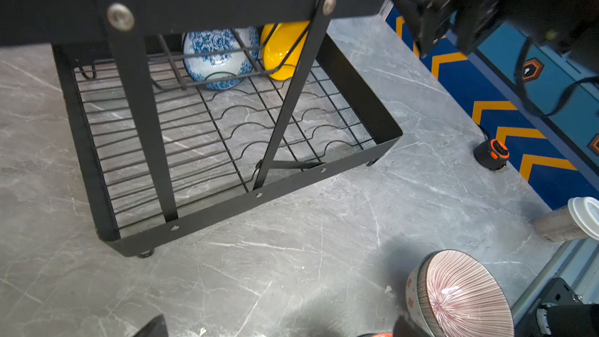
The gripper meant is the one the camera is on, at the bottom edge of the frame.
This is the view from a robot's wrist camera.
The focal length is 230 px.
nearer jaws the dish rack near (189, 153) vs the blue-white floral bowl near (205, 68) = dish rack
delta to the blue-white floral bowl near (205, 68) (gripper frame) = 4.7 inches to the left / 3.6 inches up / 14.5 inches forward
